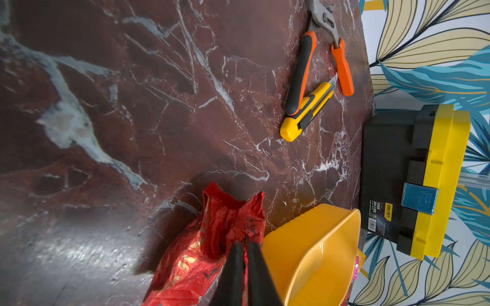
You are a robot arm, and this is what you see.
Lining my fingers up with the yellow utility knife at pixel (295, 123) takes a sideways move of 2.6 inches to the right.
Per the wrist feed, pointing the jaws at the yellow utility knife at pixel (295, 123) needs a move up.
